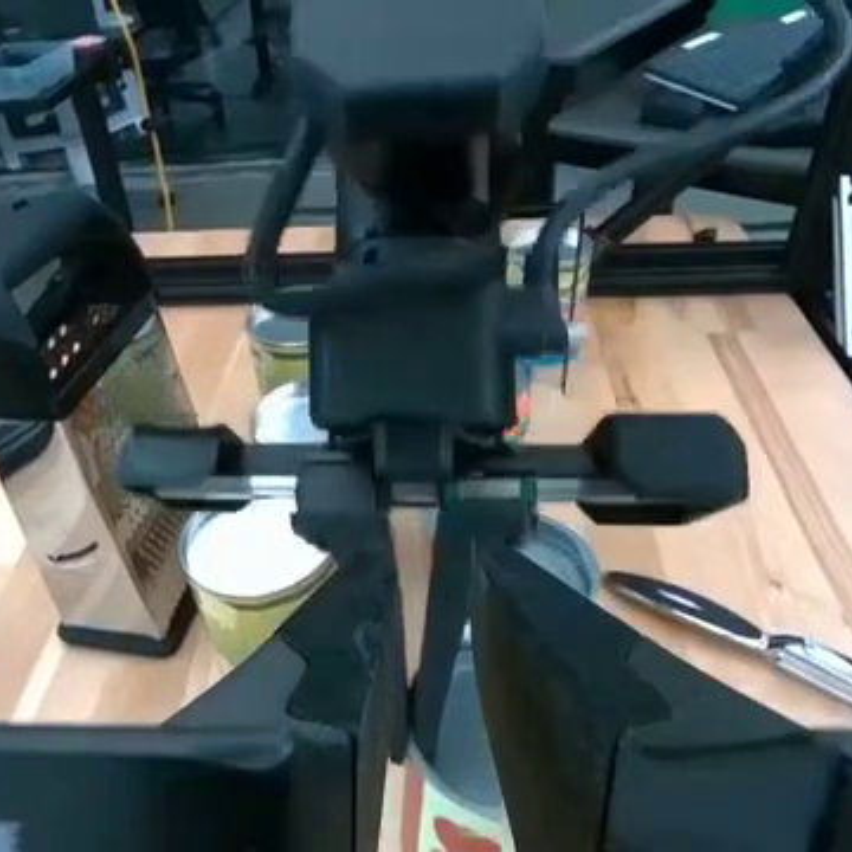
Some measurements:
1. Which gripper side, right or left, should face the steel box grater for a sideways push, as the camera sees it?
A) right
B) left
B)
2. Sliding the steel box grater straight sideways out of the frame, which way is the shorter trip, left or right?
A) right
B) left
B)
